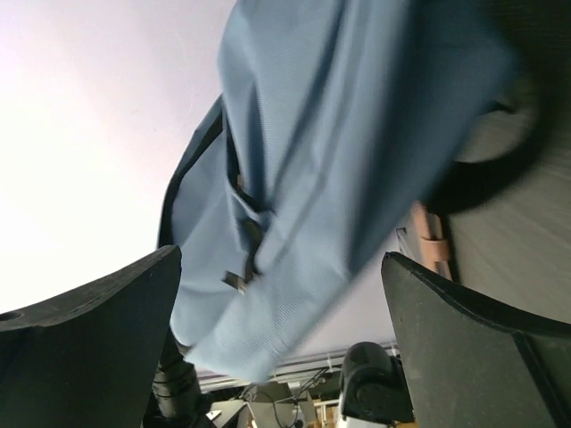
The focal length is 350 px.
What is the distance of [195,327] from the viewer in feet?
0.951

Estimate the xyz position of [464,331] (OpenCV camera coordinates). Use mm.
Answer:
(41, 27, 81)

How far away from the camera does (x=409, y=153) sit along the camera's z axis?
15.9cm

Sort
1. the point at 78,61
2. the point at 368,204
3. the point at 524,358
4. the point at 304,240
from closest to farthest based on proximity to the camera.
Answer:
the point at 524,358 < the point at 368,204 < the point at 304,240 < the point at 78,61

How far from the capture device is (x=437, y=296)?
95 mm

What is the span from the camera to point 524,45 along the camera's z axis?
0.168 m

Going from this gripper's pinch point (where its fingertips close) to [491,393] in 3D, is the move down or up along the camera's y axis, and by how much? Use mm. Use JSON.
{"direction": "down", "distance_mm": 19}

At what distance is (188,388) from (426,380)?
0.412 meters

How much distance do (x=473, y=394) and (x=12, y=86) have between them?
0.766m

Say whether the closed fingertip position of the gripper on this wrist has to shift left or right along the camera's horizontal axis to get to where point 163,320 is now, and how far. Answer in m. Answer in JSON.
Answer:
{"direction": "left", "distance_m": 0.043}

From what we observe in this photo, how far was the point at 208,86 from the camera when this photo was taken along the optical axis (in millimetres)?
572

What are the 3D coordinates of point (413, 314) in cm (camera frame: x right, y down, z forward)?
(4.1, 3.2, 11.2)

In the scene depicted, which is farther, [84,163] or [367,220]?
[84,163]

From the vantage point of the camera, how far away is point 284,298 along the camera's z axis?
0.195 metres

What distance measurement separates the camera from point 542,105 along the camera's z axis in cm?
16.5

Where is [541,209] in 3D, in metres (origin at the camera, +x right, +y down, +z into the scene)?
(0.136, -0.002, 0.185)

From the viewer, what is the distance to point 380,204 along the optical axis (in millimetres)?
165

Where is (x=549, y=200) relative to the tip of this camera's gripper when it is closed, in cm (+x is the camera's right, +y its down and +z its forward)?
(13.7, -2.5, 2.7)

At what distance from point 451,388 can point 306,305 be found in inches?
4.00

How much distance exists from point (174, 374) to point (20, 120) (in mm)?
528

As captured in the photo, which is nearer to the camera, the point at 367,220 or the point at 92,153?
the point at 367,220

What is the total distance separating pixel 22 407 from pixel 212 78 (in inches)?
22.37

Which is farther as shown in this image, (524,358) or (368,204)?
(368,204)

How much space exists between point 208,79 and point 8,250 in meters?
0.569

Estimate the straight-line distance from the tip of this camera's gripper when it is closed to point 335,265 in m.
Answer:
0.035

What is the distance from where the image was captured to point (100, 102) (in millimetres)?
593

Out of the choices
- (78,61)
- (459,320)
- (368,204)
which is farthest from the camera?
(78,61)
